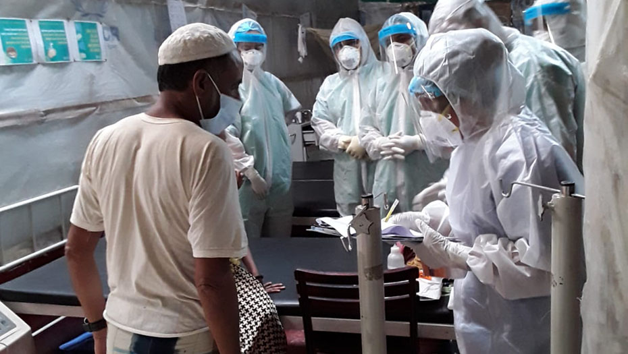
the white latex glove at pixel column 443, row 247 est. width: 0.08m
the metal stand at pixel column 564, row 266 est. width: 0.06m
